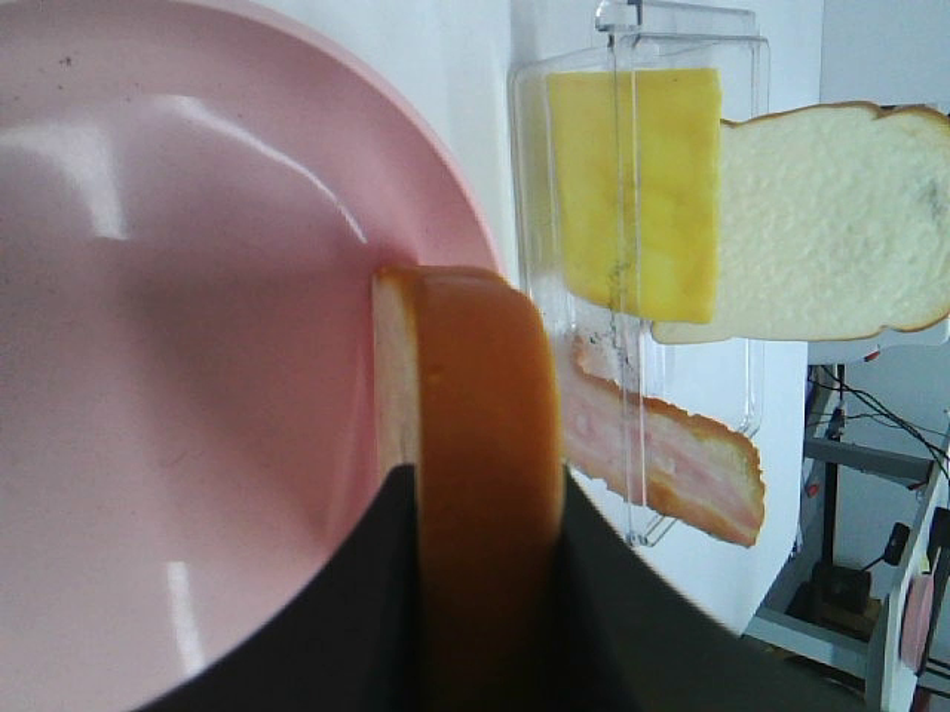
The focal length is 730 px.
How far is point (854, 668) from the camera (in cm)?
166.7
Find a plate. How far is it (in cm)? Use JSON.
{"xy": [213, 177], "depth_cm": 16.9}
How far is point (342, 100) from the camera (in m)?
0.17
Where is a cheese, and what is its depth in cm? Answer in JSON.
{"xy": [601, 129], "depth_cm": 24.4}
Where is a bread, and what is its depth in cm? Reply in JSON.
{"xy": [836, 192], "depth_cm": 31.0}
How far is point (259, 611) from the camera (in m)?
0.20
